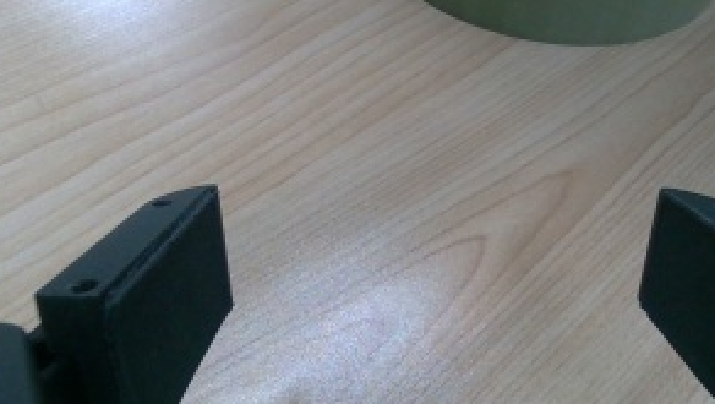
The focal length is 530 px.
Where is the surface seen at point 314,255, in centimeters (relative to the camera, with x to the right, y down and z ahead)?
(-1.2, 1.5, 15.2)

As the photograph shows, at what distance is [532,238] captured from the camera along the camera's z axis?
15.3 centimetres

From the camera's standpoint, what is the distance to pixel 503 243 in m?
0.15

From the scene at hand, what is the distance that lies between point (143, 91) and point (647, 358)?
180mm

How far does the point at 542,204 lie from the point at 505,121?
3.6cm

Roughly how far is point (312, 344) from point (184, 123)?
90 mm

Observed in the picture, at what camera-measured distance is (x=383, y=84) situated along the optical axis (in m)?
0.19

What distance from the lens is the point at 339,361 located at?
13.4 centimetres

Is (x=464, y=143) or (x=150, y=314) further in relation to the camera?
(x=464, y=143)

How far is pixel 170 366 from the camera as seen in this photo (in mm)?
82

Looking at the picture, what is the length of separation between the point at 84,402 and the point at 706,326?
0.09 m

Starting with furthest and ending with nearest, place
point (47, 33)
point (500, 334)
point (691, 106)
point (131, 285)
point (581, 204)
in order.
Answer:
1. point (47, 33)
2. point (691, 106)
3. point (581, 204)
4. point (500, 334)
5. point (131, 285)

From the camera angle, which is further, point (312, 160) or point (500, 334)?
point (312, 160)

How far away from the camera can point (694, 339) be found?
0.275 feet

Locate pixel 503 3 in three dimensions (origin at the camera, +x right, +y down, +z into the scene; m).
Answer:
(0.055, -0.074, 0.199)

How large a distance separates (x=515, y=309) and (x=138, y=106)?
0.462 ft

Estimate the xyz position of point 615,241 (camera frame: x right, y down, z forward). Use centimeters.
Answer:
(7.7, 1.2, 15.2)

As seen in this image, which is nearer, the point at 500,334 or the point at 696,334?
the point at 696,334

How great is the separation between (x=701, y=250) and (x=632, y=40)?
0.496 feet

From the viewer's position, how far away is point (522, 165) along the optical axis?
17.0 cm

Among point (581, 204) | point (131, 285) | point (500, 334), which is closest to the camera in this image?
point (131, 285)

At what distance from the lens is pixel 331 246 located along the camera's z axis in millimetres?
154

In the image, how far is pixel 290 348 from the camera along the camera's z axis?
13.6cm
